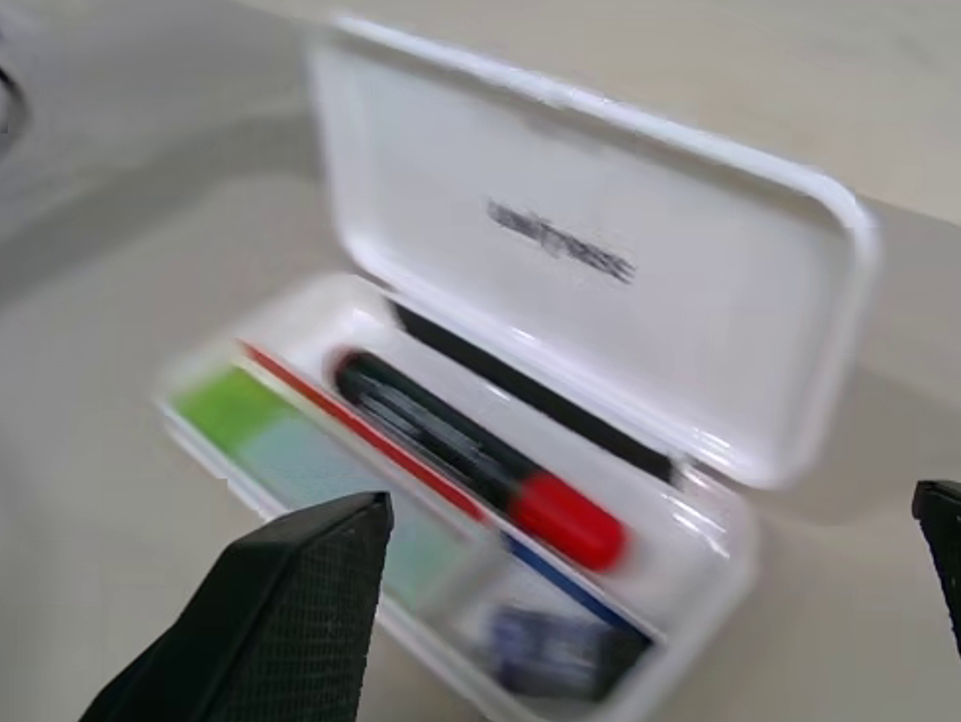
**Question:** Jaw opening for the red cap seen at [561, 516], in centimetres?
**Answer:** Approximately 1.7 cm.

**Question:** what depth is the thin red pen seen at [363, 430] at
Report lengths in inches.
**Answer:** Approximately 9.8 in.

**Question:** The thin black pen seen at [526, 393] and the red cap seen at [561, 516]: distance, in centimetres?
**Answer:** Approximately 5.8 cm.

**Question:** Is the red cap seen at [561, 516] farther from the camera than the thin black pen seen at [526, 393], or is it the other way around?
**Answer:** The thin black pen.

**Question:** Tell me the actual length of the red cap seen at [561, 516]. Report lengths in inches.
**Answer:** Approximately 1.4 in.

